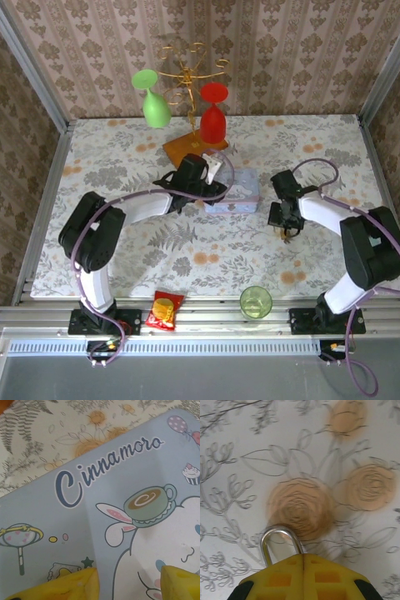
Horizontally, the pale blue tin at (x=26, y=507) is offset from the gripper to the left.
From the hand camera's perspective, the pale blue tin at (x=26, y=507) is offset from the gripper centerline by 1 inch up.
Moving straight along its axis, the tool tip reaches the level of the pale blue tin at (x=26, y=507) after 1 inch.
